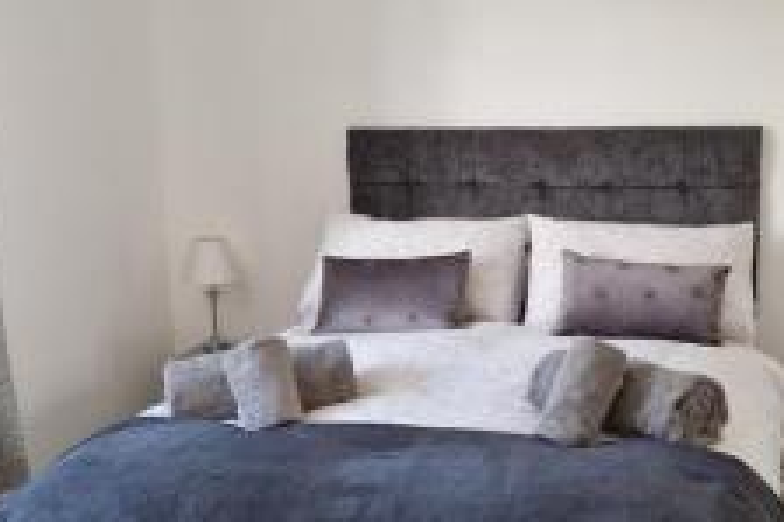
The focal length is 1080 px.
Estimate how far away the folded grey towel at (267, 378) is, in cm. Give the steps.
Edge pixels: (253, 339), (275, 427)
Physical size ~ 22.4 cm
Size in pixels = sqrt((275 - 253)**2 + (427 - 339)**2) = 91 px
Depth = focal length * physical size / size in pixels = 1080 * 22.4 / 91 = 265.8 cm
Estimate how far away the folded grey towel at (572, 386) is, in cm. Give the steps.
Edge pixels: (580, 339), (580, 445)
Physical size ~ 25.3 cm
Size in pixels = 445 - 339 = 106 px
Depth = focal length * physical size / size in pixels = 1080 * 25.3 / 106 = 257.8 cm
